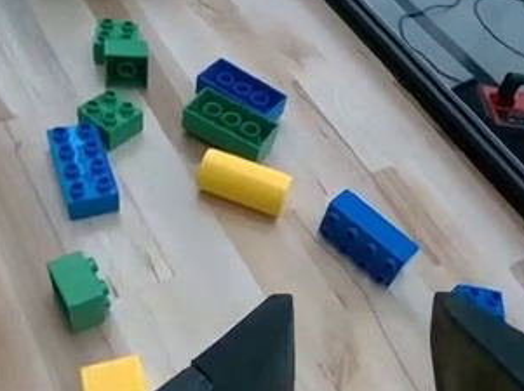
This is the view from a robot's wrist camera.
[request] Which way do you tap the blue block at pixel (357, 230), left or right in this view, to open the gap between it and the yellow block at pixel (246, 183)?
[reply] right
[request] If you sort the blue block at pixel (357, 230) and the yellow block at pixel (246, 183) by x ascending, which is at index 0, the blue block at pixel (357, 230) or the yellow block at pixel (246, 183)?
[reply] the yellow block
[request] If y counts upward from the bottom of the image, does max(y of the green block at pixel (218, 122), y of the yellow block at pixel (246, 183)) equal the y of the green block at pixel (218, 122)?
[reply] yes
